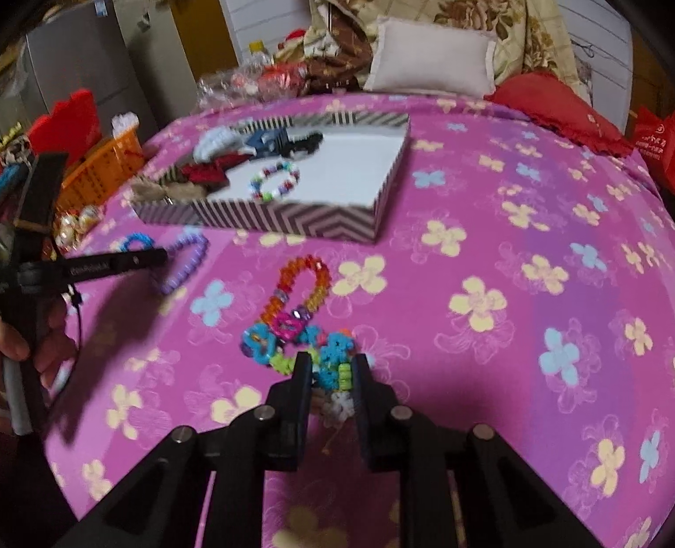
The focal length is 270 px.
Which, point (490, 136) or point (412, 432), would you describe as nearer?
point (412, 432)

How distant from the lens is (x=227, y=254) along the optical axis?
0.23 meters

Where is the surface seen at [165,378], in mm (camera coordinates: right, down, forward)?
(-123, 73, 153)

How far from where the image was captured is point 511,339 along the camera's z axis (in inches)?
5.49

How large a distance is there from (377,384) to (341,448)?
5.3 cm

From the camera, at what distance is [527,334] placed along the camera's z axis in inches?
5.47

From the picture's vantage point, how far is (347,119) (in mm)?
340

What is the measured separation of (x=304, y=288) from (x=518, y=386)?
15.4 centimetres

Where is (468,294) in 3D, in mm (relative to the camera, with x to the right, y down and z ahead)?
(89, 12, 166)

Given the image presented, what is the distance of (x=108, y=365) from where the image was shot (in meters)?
0.16

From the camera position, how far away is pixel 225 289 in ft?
0.65

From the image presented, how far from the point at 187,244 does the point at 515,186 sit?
0.36 m

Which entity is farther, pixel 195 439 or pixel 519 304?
pixel 519 304

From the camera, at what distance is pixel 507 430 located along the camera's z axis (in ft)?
0.34

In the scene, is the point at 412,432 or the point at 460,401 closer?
the point at 412,432

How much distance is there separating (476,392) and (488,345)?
0.03m

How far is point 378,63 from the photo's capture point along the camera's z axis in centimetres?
68.1

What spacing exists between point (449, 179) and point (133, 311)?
34.6cm

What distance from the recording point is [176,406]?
13.8 centimetres

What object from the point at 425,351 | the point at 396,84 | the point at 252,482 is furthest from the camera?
the point at 396,84

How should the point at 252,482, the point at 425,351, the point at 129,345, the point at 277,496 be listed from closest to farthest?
the point at 252,482
the point at 277,496
the point at 425,351
the point at 129,345

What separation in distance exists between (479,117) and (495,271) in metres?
0.40

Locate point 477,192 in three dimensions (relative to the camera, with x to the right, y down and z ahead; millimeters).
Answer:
(142, -84, 238)
